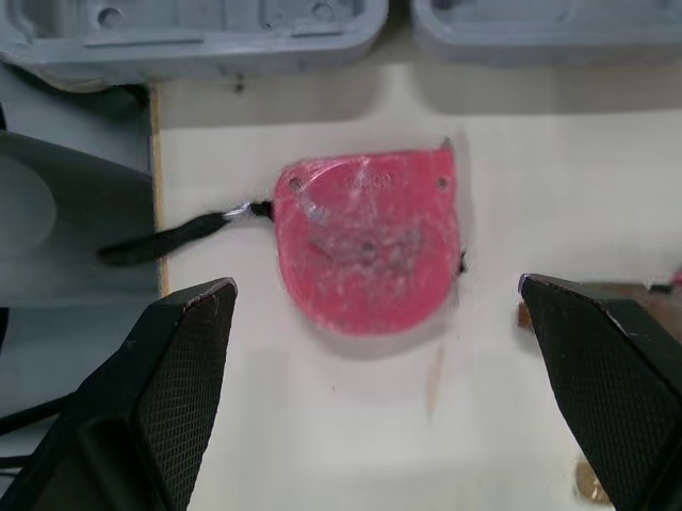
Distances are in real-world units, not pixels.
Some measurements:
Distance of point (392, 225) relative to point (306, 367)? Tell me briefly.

Straight-line distance, point (306, 367) to point (392, 225): 5.5 centimetres.

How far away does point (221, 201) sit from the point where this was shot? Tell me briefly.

Point (221, 201) has a depth from the camera of 13.9 centimetres.

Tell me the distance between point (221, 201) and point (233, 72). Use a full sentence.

Measured point to point, point (221, 201) and point (233, 72) are 4.1 centimetres apart.

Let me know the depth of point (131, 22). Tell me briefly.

Point (131, 22) is at a depth of 13.3 centimetres.

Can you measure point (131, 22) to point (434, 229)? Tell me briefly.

The distance of point (131, 22) from point (434, 229) is about 11.7 centimetres.

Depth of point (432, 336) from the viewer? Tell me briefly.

Point (432, 336) sits 14.3 centimetres from the camera.

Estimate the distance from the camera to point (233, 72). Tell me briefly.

Along the camera's viewing axis, point (233, 72) is 13.1 centimetres out.

